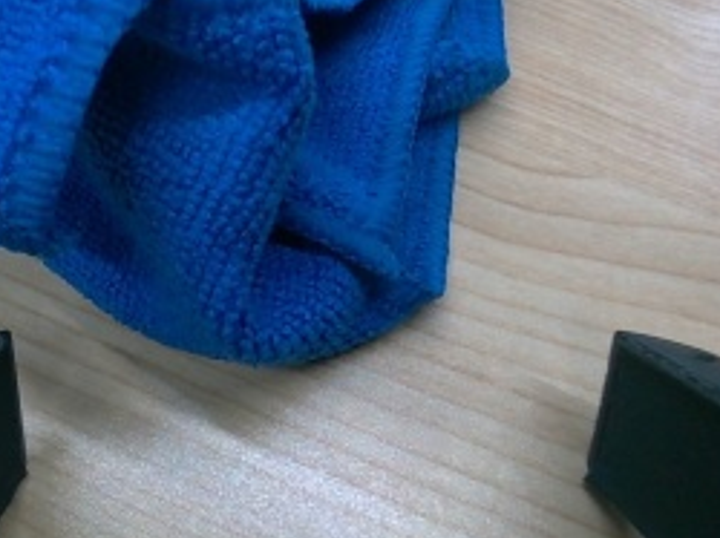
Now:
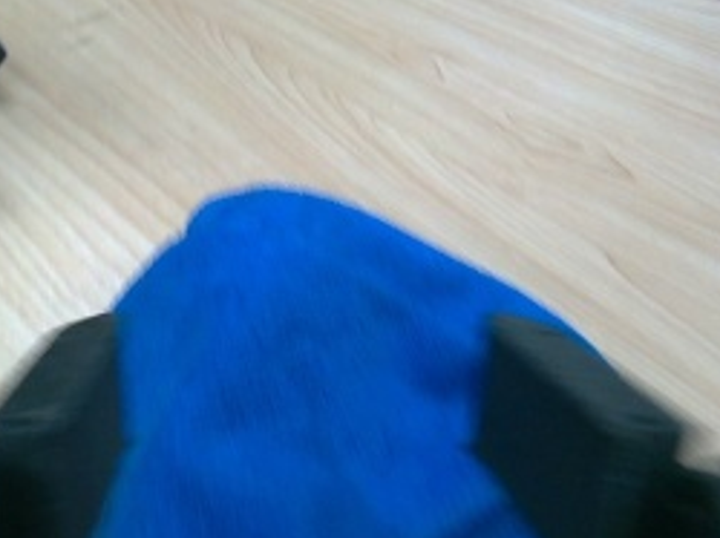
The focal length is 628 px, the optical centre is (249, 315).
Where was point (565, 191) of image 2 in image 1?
out of view
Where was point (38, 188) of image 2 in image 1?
out of view
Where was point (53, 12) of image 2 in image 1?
out of view
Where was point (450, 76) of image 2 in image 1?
out of view
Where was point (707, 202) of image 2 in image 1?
out of view
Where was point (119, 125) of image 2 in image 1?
out of view
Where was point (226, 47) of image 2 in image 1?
out of view
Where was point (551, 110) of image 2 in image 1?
out of view
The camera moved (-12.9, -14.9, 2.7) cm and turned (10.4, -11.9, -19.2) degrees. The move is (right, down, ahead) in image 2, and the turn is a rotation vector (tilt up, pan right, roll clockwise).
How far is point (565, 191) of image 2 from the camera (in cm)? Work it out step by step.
Match in image 1: out of view, so can't triangulate
Depth ≈ 25.5 cm
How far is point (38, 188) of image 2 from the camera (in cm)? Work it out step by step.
Match in image 1: out of view, so can't triangulate
Depth ≈ 25.8 cm
